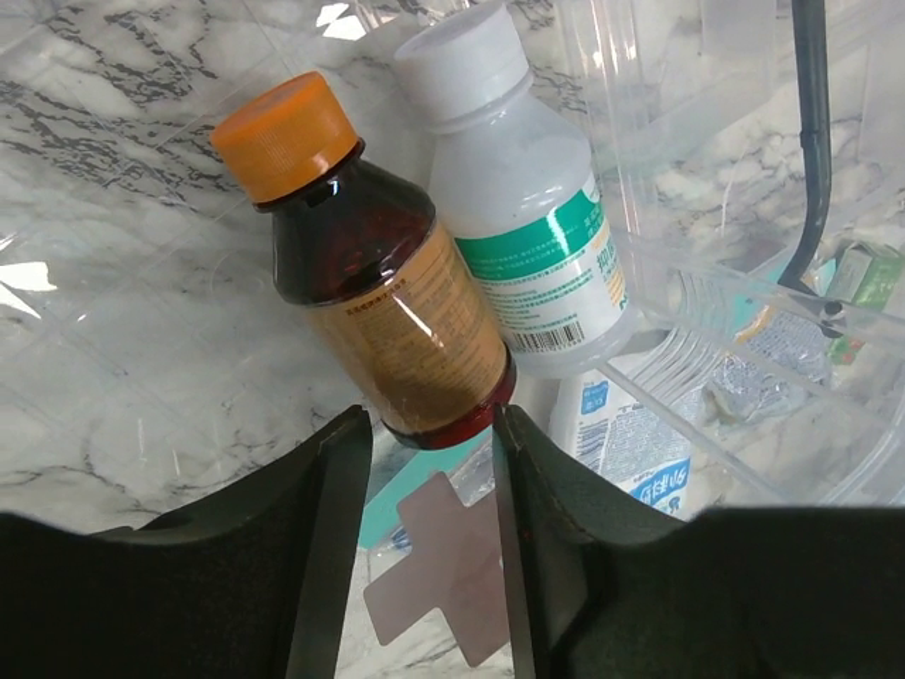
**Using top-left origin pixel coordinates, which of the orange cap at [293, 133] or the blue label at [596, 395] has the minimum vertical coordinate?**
the orange cap

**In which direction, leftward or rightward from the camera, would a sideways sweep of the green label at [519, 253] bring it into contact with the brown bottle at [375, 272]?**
leftward

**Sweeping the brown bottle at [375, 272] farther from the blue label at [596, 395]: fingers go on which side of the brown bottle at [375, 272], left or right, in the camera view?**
right

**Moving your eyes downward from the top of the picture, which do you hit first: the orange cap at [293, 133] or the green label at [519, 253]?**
the orange cap

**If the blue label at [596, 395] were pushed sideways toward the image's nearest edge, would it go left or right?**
right

